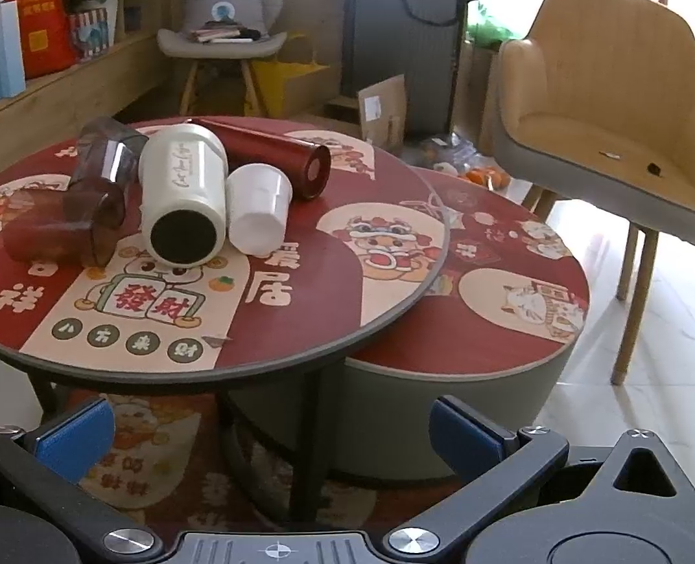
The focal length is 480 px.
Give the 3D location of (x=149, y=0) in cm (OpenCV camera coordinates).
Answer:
(-80.8, -122.5, 169.2)

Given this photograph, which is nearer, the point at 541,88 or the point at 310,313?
the point at 310,313

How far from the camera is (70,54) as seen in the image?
3.523 feet

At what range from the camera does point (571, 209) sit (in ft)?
5.50

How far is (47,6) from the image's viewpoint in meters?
0.94

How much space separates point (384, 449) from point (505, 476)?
1.317 feet

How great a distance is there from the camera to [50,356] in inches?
11.30

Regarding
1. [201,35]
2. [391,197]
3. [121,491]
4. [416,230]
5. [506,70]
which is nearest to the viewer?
[416,230]

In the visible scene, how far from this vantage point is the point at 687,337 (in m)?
1.09

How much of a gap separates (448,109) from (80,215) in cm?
181.7

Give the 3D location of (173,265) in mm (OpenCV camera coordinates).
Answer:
(-143, -14, 380)

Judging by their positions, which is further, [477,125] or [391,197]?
[477,125]

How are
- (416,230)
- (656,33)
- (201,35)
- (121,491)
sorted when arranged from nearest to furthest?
(416,230) → (121,491) → (656,33) → (201,35)

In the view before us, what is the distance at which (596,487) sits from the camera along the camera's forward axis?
0.07 meters

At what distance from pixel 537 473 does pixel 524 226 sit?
25.02 inches

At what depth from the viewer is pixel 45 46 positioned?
98.5 centimetres

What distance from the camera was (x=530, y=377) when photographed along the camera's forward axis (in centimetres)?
43.5

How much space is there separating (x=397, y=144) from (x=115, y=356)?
5.233 feet

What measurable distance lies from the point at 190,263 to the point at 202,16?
1574mm

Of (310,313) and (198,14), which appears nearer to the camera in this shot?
(310,313)

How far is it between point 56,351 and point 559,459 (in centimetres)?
32.2

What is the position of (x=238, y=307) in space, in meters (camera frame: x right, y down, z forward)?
(-0.082, 0.019, 0.358)

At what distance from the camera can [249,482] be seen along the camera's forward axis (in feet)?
2.19
